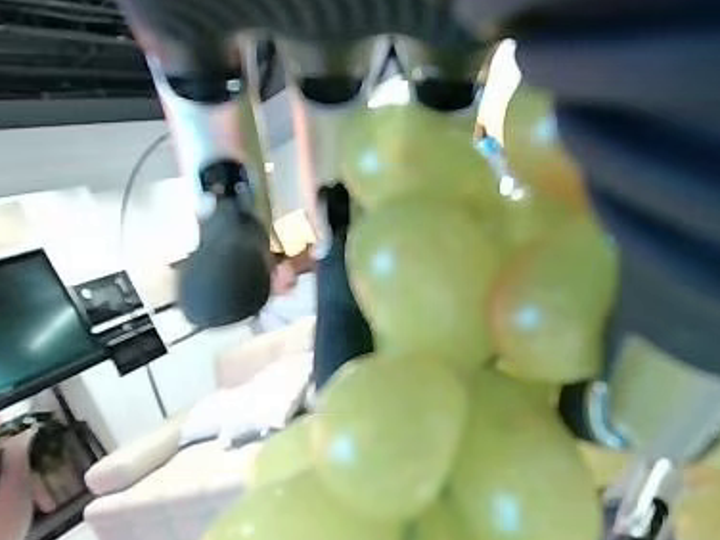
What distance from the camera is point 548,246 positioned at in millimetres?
95

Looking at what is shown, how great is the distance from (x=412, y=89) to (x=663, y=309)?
0.217 feet

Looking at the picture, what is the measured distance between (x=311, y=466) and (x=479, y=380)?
32 mm

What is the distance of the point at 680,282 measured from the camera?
57 millimetres

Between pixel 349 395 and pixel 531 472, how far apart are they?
0.102ft

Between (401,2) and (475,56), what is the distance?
0.03 meters

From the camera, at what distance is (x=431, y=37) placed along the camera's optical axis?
3.71 inches

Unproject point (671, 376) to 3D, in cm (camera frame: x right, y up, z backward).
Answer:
(3.9, -1.3, -7.1)

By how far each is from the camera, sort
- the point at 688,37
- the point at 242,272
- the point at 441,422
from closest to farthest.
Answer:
the point at 688,37, the point at 441,422, the point at 242,272

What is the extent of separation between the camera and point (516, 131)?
0.371 feet

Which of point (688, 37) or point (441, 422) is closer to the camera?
point (688, 37)

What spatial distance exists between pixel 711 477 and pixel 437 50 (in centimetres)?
10.3

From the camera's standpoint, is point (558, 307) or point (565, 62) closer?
point (565, 62)

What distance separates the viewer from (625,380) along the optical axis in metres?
0.08

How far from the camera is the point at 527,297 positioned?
3.59 inches

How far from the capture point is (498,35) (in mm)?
64

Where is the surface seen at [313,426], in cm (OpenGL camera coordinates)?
(-0.8, -2.5, -9.4)

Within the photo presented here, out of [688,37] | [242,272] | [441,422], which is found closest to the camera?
[688,37]

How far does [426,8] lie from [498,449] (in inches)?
2.56

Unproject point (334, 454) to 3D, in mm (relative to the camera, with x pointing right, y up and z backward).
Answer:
(-4, -27, -85)

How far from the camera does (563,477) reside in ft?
0.29

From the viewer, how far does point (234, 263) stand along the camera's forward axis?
11.1 centimetres

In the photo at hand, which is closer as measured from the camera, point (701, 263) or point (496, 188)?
point (701, 263)
